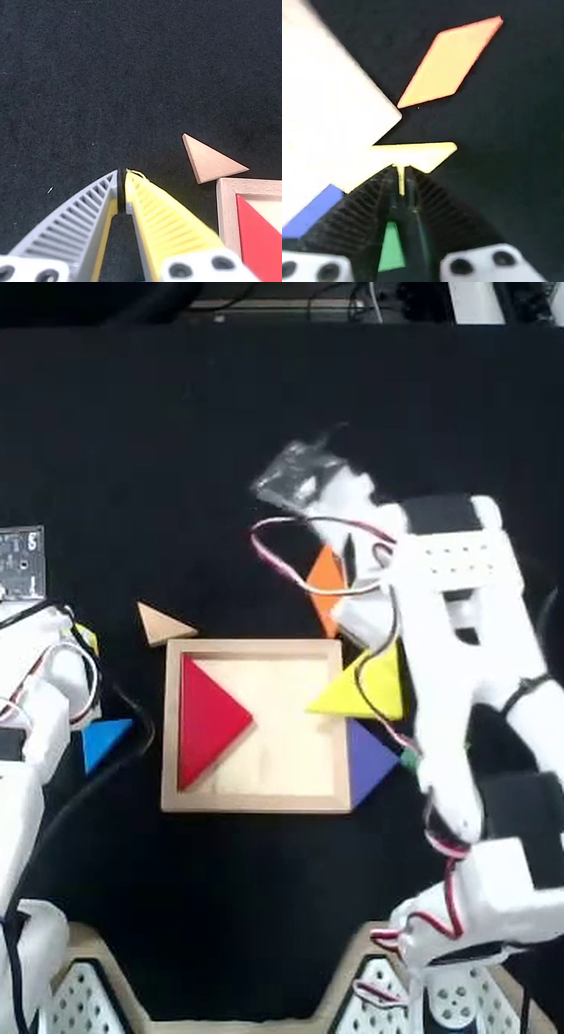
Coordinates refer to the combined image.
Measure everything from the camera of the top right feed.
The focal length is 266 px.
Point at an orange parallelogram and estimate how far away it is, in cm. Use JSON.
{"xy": [449, 59], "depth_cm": 16.0}
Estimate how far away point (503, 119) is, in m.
0.180
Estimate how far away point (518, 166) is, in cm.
19.3
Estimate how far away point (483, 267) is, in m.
0.074
